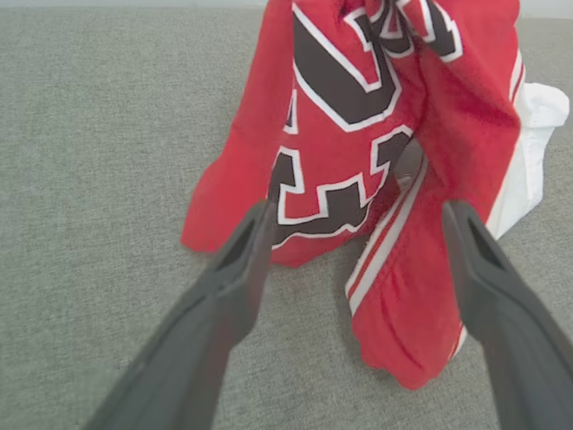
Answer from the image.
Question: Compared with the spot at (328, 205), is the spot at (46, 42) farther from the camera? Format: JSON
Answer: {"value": true}

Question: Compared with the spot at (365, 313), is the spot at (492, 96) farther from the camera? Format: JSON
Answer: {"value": false}

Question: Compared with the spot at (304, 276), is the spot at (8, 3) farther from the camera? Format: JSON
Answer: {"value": true}

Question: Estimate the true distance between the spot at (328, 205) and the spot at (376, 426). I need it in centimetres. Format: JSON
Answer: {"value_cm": 9}

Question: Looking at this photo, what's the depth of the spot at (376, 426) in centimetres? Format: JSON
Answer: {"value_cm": 18}

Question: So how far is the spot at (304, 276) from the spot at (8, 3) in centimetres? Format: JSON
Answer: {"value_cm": 40}

